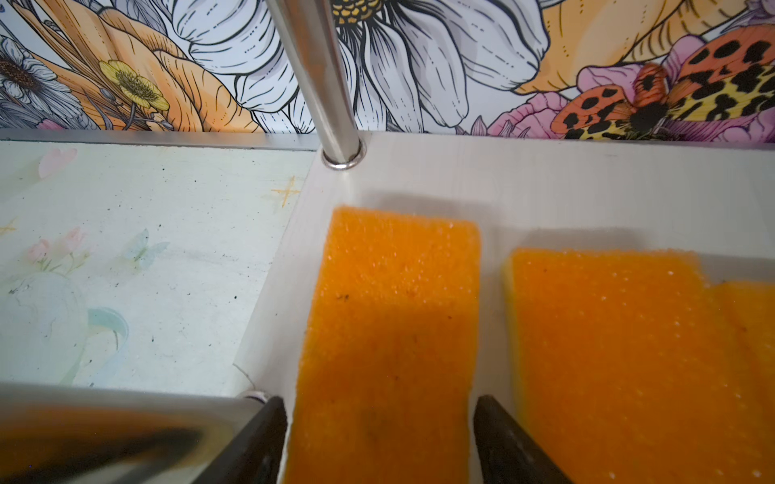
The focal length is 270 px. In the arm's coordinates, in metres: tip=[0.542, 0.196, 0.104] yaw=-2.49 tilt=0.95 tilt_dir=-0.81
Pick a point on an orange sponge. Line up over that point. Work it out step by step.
Orange sponge: pixel (388, 355)
Where the gripper would land: (382, 408)
Error right in the image ≈ 0.003 m
Error up in the image ≈ 0.017 m
Image right, in the arm's axes = (cos(yaw), sin(yaw)) = (cos(-2.49), sin(-2.49)) = (-0.795, -0.606)
Image up, in the arm's axes = (-sin(yaw), cos(yaw)) = (0.606, -0.795)
Move = error right * image right + error up * image up = 0.003 * (-0.795, -0.606) + 0.017 * (0.606, -0.795) = (0.008, -0.015) m
Goal = tip + move = (0.542, 0.196) + (0.008, -0.015) = (0.550, 0.181) m
Length of the move = sqrt(0.008^2 + (-0.015)^2) = 0.017 m
Already lined up (within 0.02 m)? 0.017 < 0.02, so yes
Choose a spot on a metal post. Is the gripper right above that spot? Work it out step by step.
Metal post: pixel (302, 19)
Where the gripper would land: (382, 408)
Error right in the image ≈ -0.026 m
Error up in the image ≈ 0.136 m
Image right, in the arm's axes = (cos(yaw), sin(yaw)) = (cos(-2.49), sin(-2.49)) = (-0.795, -0.606)
Image up, in the arm's axes = (-sin(yaw), cos(yaw)) = (0.606, -0.795)
Move = error right * image right + error up * image up = -0.026 * (-0.795, -0.606) + 0.136 * (0.606, -0.795) = (0.103, -0.092) m
Goal = tip + move = (0.542, 0.196) + (0.103, -0.092) = (0.645, 0.104) m
Length of the move = sqrt(0.103^2 + (-0.092)^2) = 0.138 m
Lined up (within 0.02 m)? 0.138 >= 0.02, so no
